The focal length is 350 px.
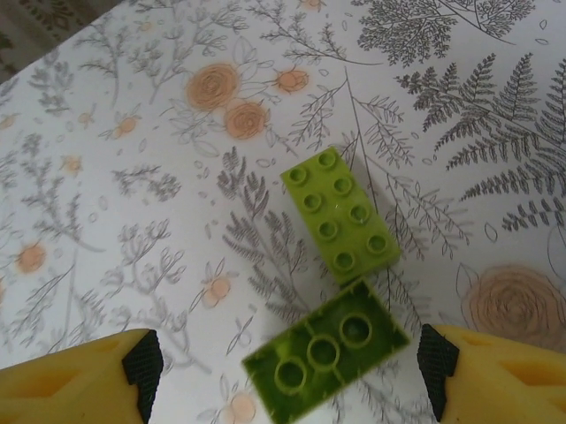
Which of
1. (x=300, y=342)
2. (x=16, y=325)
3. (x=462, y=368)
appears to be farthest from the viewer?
(x=16, y=325)

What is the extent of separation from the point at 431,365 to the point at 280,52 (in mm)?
209

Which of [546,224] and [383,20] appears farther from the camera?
[383,20]

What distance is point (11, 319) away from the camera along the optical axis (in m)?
0.208

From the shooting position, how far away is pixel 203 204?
20.4 centimetres

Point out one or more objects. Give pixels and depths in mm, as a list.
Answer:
- upturned green brick (325, 358): 141 mm
- table (106, 177): 229 mm

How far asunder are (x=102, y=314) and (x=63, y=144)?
0.135 meters

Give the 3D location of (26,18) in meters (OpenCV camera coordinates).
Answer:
(-0.246, -0.183, 0.325)

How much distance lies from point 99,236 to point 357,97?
18.0 centimetres

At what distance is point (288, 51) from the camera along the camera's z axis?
23.0 cm

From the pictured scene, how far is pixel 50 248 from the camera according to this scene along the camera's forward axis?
220mm

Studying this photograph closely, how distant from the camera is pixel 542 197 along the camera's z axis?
16.1 centimetres

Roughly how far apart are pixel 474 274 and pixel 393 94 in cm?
10.9

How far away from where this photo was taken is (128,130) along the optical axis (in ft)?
0.787

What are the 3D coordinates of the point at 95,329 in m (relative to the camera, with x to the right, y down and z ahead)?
(-0.107, 0.066, 0.192)

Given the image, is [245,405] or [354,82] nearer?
[245,405]

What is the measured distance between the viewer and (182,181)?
0.700ft

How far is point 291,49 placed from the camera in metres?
0.230
